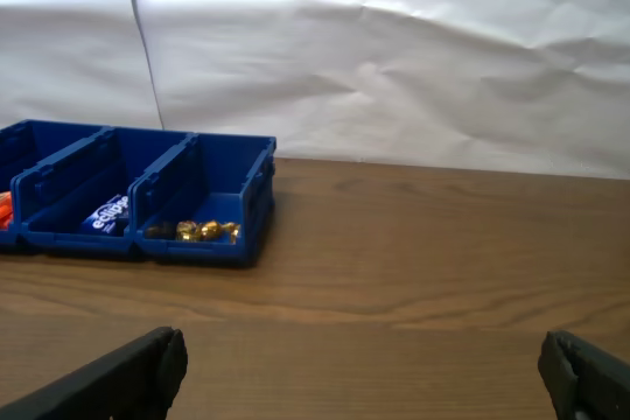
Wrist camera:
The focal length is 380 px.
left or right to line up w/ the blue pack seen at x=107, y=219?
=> I'd say left.
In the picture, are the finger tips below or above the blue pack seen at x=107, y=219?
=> The finger tips appear below the blue pack seen at x=107, y=219 in the picture.
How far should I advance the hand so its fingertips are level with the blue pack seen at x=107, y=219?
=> Estimated 25.5 centimeters.
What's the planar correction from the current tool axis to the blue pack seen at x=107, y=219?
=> Move 26.5 centimeters left and 11.3 centimeters down.
